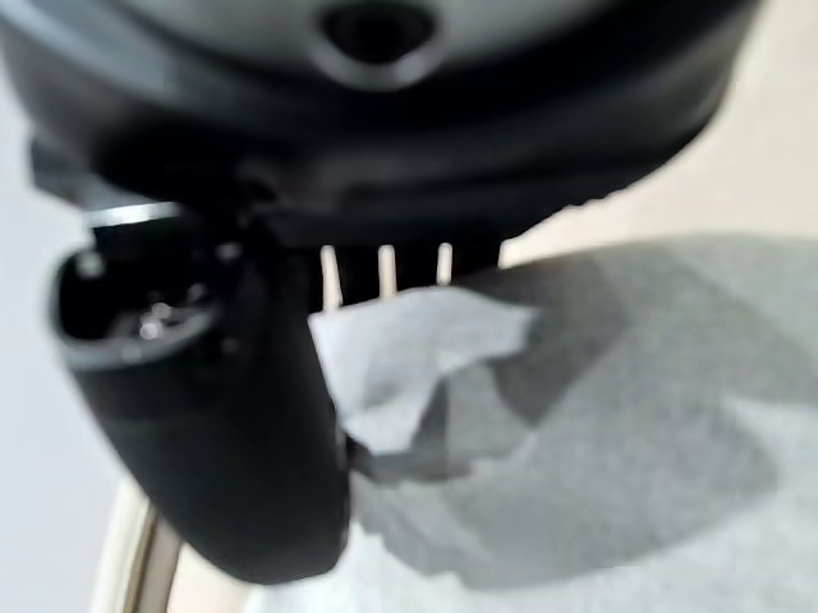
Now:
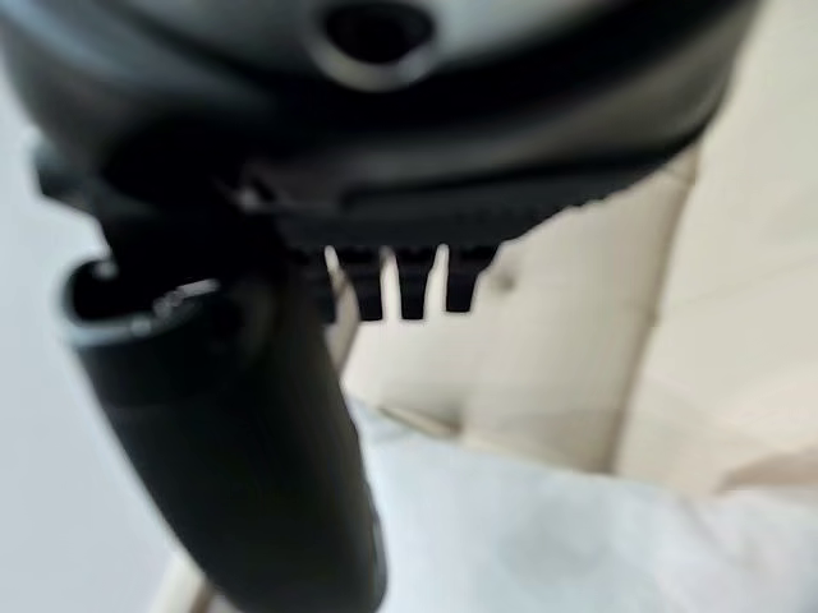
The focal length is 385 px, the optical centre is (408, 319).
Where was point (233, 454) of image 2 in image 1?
on the gripper
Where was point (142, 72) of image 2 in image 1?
on the gripper
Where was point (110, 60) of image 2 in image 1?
on the gripper
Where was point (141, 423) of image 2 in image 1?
on the gripper
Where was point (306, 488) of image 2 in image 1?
on the gripper
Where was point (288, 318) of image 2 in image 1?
on the gripper
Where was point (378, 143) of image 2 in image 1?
on the gripper
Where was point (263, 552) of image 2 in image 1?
on the gripper
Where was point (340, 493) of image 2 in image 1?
on the gripper
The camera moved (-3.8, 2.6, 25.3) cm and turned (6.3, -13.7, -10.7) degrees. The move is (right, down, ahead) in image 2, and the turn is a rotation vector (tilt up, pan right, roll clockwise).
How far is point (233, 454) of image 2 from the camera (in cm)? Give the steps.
In image 1: it moves with the camera, so can't triangulate
Estimated depth: about 6.3 cm
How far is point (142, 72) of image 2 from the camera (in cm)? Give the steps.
In image 1: it moves with the camera, so can't triangulate
Estimated depth: about 4.2 cm
